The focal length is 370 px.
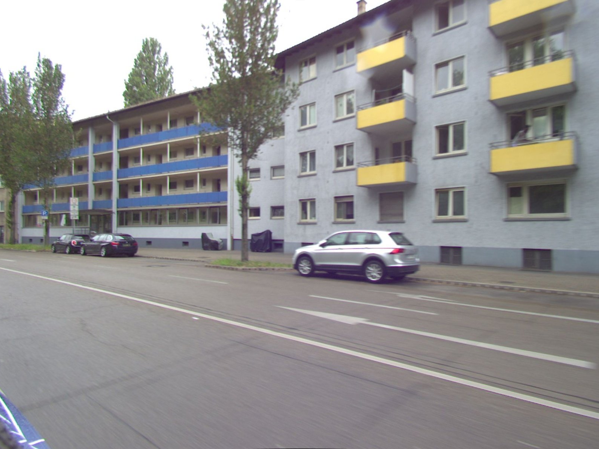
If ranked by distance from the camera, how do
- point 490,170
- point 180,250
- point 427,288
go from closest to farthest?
point 427,288 < point 490,170 < point 180,250

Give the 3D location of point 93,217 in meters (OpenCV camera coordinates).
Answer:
(-19.57, -0.66, 35.72)

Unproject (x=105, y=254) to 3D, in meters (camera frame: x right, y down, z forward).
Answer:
(-11.72, 1.77, 22.67)

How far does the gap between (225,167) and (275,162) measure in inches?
175

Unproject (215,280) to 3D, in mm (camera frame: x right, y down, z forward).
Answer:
(-2671, 1725, 11852)

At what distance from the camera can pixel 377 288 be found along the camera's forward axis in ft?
35.4

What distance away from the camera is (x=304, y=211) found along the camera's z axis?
22239mm

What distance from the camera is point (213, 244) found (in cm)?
2677

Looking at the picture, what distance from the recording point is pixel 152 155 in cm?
3369

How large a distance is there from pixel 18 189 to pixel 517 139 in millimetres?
39750

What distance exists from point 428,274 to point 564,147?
604 centimetres

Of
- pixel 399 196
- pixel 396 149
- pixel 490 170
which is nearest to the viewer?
pixel 490 170

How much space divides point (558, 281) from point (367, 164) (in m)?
9.87

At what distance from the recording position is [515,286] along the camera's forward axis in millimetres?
10583

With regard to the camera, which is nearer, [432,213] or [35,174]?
[432,213]

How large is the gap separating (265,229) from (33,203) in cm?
3478

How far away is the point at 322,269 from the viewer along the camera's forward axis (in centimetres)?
1234

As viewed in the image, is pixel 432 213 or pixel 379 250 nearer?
pixel 379 250

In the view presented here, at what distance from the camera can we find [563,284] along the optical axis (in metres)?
10.6

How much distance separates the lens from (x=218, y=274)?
547 inches

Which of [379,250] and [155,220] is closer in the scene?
[379,250]

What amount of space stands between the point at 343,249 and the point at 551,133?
889 cm

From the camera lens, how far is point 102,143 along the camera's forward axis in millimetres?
37574
